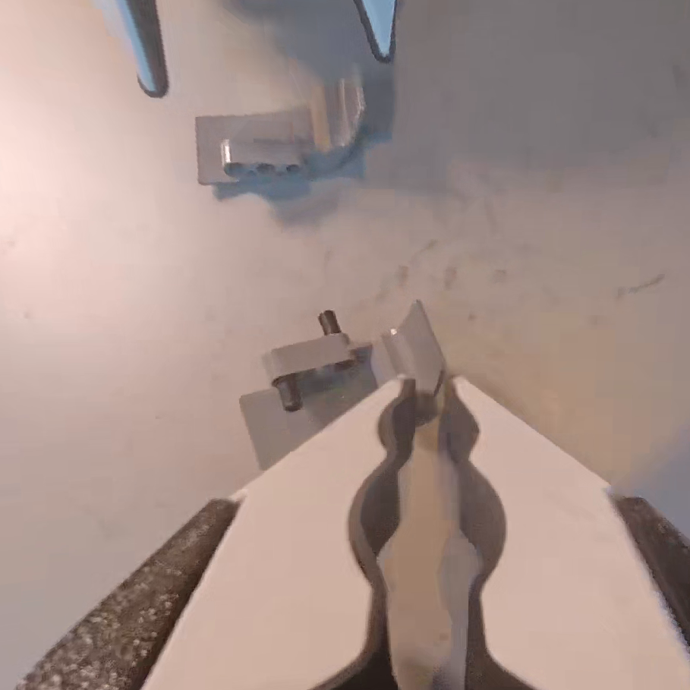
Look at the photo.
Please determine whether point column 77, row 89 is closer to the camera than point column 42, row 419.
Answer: Nope.
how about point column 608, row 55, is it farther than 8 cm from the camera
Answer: Yep.
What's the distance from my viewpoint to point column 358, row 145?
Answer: Approximately 20.1 cm.
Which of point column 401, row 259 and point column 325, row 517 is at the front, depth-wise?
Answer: Point column 325, row 517.
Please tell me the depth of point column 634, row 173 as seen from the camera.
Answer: Approximately 17.7 cm.
